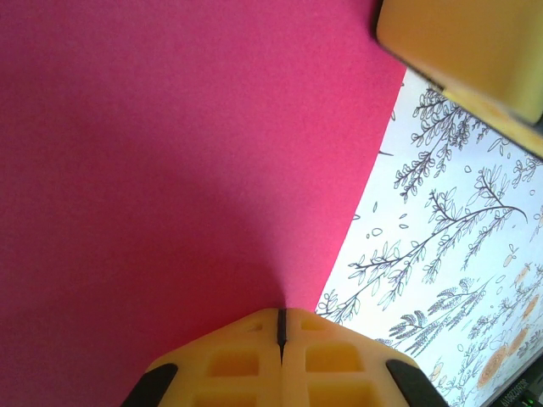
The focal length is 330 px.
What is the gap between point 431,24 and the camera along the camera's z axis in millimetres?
63

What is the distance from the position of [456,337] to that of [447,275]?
0.202 ft

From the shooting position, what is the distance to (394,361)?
6.2cm

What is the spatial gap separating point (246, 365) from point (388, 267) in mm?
68

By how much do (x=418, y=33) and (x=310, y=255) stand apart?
5.9cm

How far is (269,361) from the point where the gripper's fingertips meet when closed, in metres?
0.03

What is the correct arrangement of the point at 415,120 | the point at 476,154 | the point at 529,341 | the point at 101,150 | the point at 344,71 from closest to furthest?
the point at 101,150 < the point at 344,71 < the point at 415,120 < the point at 476,154 < the point at 529,341

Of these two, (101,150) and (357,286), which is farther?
(357,286)

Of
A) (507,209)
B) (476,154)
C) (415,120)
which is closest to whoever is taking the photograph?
(415,120)

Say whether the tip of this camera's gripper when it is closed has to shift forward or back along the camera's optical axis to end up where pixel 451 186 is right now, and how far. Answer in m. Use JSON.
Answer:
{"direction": "forward", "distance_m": 0.029}

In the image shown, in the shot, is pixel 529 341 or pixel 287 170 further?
pixel 529 341

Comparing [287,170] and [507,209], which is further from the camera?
[507,209]

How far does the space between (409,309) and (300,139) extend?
0.10 metres

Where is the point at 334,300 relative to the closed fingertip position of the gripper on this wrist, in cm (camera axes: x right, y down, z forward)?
(1.8, -0.3, 1.3)

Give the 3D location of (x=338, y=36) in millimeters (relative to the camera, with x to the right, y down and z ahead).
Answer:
(14, -37, 72)

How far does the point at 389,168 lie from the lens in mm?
98

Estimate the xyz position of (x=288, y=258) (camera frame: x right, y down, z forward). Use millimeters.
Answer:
(4, 14, 88)

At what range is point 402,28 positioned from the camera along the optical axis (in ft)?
0.22

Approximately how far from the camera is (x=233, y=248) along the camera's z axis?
77 mm

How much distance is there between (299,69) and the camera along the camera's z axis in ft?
0.23

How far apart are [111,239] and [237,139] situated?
0.101 ft

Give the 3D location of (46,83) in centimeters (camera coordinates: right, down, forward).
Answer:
(-3.4, -1.8, 4.8)

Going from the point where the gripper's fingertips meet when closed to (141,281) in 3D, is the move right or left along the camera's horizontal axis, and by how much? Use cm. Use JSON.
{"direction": "left", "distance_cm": 2.9}

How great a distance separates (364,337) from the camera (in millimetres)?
72

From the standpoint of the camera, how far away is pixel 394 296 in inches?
5.03

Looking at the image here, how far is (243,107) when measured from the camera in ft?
0.22

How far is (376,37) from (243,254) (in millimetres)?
61
